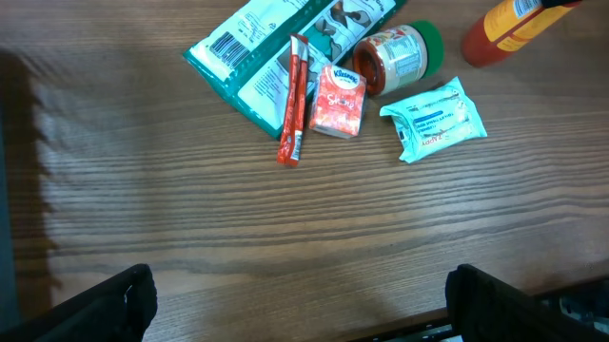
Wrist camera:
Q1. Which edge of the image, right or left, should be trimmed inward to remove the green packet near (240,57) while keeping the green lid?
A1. Left

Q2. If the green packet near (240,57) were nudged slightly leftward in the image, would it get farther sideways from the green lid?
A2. Yes

